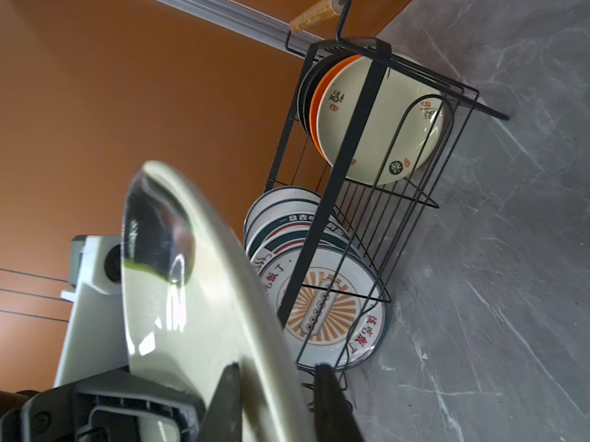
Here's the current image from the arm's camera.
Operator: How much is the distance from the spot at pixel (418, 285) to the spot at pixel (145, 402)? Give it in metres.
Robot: 0.326 m
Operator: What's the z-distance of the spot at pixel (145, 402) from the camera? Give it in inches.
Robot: 5.7 in
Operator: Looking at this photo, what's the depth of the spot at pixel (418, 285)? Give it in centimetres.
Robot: 39.5 cm
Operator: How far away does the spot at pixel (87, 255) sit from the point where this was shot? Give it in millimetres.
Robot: 191 mm
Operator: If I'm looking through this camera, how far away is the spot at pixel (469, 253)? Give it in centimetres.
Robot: 33.2 cm
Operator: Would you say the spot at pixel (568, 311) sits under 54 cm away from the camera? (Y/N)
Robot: Y
